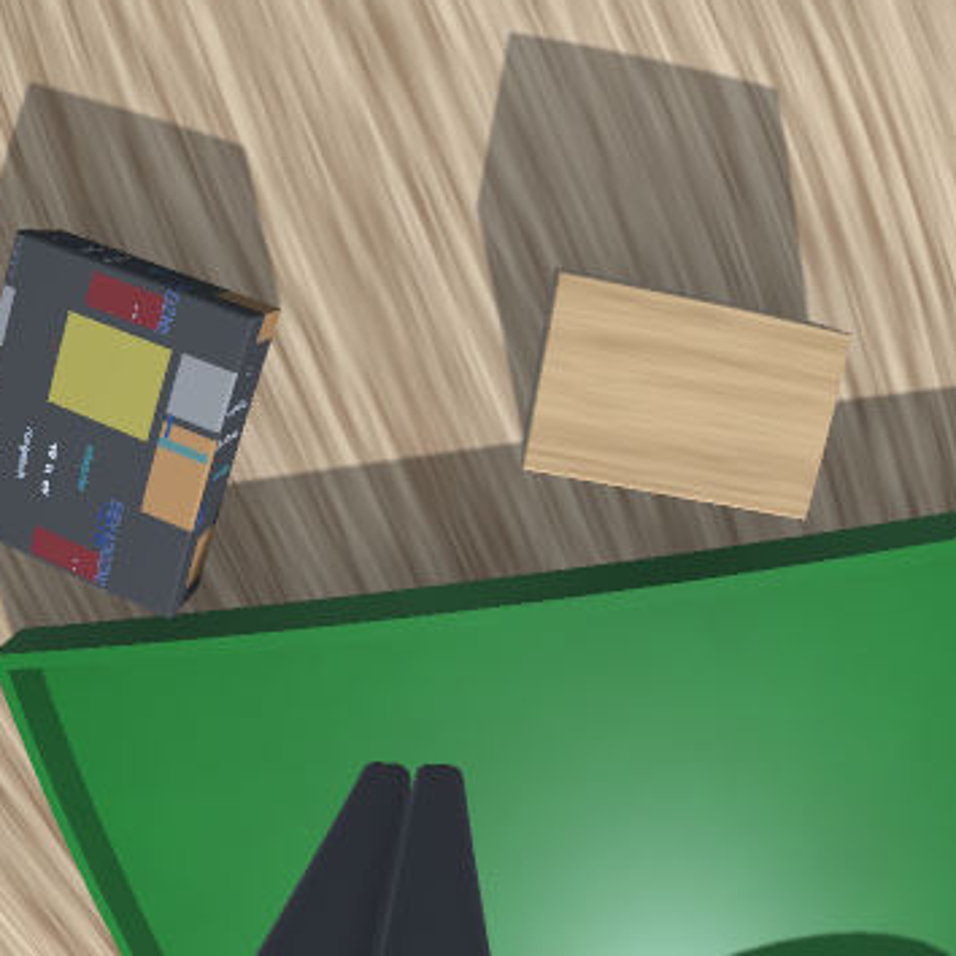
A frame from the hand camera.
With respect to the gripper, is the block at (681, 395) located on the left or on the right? Right
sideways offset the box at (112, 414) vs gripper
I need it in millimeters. Left by 80 millimeters
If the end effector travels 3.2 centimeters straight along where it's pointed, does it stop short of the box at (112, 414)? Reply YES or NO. YES
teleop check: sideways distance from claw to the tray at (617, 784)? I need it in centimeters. Right by 4.2 centimeters
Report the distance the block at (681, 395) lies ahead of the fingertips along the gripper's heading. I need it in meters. 0.070 meters
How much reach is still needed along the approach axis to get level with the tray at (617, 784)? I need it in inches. 3.8 inches
